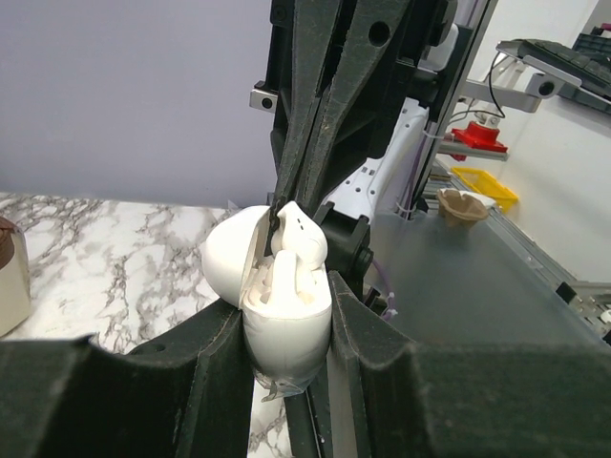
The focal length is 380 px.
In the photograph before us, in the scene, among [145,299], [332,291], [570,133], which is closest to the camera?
[332,291]

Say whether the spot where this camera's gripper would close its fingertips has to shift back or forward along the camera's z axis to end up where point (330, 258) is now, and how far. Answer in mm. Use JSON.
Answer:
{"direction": "forward", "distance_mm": 292}

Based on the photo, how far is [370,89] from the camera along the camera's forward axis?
0.564ft

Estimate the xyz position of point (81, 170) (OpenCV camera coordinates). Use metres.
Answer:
(-0.405, -0.113, 0.663)

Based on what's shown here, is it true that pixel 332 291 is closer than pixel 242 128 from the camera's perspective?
Yes

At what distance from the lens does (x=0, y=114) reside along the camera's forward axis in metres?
0.589

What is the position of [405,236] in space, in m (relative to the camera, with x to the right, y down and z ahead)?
(0.194, 0.005, 0.746)

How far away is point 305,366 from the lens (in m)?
0.095

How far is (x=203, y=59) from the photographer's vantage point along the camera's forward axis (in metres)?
0.600

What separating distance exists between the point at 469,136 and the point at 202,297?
3.845 ft

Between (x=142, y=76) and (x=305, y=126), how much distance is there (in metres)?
0.571

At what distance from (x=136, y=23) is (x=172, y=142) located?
0.623 ft

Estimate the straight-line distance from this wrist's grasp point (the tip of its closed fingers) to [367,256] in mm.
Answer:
307

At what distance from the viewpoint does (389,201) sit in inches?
32.08

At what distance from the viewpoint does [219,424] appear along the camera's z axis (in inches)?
2.88

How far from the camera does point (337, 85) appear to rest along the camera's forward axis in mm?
140

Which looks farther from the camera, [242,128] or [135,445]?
[242,128]

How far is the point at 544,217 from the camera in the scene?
2168mm

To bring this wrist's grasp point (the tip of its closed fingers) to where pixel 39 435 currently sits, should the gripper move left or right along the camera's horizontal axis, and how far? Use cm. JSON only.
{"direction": "left", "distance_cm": 1.6}

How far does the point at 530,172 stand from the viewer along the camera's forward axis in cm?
228.4

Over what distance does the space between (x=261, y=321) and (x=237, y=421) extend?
26 millimetres

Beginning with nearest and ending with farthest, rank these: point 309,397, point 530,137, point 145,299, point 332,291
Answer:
1. point 332,291
2. point 309,397
3. point 145,299
4. point 530,137

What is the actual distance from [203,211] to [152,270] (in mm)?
181

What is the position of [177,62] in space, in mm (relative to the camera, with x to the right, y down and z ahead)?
(-210, -274, 595)

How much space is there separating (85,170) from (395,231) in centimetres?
59.2

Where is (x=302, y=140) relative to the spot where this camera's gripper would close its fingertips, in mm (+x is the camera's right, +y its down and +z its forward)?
(4, -53, -12)

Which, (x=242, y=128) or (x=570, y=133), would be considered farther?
(x=570, y=133)
